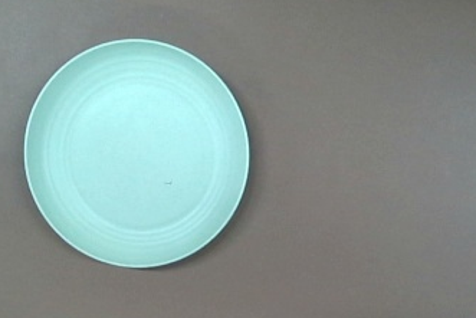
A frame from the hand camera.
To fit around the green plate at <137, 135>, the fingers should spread 22.6 cm.
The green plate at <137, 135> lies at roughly 57.4 cm from the camera.
